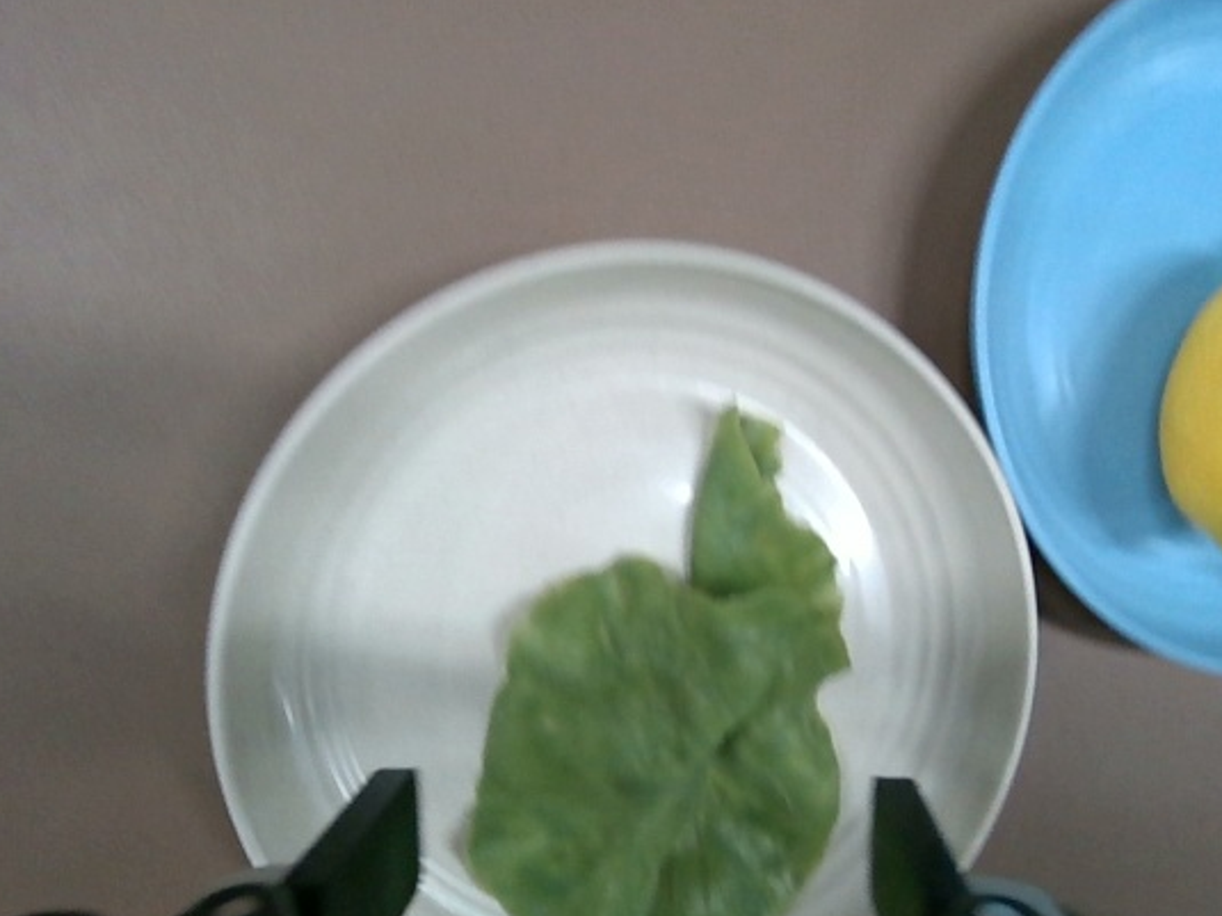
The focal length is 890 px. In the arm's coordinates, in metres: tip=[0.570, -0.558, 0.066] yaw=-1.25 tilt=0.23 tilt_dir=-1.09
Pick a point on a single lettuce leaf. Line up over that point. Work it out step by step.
Single lettuce leaf: at (661, 784)
Where the gripper would land: (610, 734)
Offset right in the picture ≈ 0.013 m
Offset up in the picture ≈ -0.013 m
Picture right, in the arm's axes = (cos(yaw), sin(yaw)) = (cos(-1.25), sin(-1.25)) = (0.315, -0.949)
Picture up, in the arm's axes = (-sin(yaw), cos(yaw)) = (0.949, 0.315)
Move = offset right × picture right + offset up × picture up = 0.013 × (0.315, -0.949) + (-0.013) × (0.949, 0.315) = (-0.008, -0.016) m
Target = tip + move = (0.570, -0.558) + (-0.008, -0.016) = (0.562, -0.574) m
Length of the move = √((-0.008)² + (-0.016)²) = 0.018 m
Lined up to begin with (within 0.02 m)? 0.018 < 0.02, so yes
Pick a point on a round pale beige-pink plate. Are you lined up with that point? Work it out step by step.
Round pale beige-pink plate: at (421, 485)
Where the gripper would land: (610, 734)
Offset right in the picture ≈ -0.042 m
Offset up in the picture ≈ 0.064 m
Picture right, in the arm's axes = (cos(yaw), sin(yaw)) = (cos(-1.25), sin(-1.25)) = (0.315, -0.949)
Picture up, in the arm's axes = (-sin(yaw), cos(yaw)) = (0.949, 0.315)
Move = offset right × picture right + offset up × picture up = -0.042 × (0.315, -0.949) + 0.064 × (0.949, 0.315) = (0.048, 0.060) m
Target = tip + move = (0.570, -0.558) + (0.048, 0.060) = (0.618, -0.498) m
Length of the move = √(0.048² + 0.060²) = 0.077 m
Lined up (within 0.02 m)? 0.077 ≥ 0.02, so no
